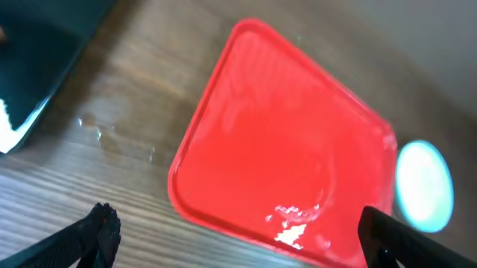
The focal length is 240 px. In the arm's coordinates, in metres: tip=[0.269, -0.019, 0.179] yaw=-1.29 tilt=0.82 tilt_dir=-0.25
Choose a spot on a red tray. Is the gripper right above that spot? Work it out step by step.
Red tray: at (284, 163)
Going straight down, the gripper lands at: (150, 199)
Gap right in the picture ≈ 0.184 m
Gap up in the picture ≈ 0.051 m
Picture right, in the arm's axes = (cos(yaw), sin(yaw)) = (cos(-1.29), sin(-1.29)) = (0.277, -0.961)
Picture up, in the arm's axes = (-sin(yaw), cos(yaw)) = (0.961, 0.277)
Move = gap right · picture right + gap up · picture up = 0.184 · (0.277, -0.961) + 0.051 · (0.961, 0.277) = (0.100, -0.163) m
Target = tip + move = (0.269, -0.019) + (0.100, -0.163) = (0.369, -0.182) m
Length of the move = √(0.100² + (-0.163)²) = 0.191 m
Lined up (within 0.02 m)? 0.191 ≥ 0.02, so no
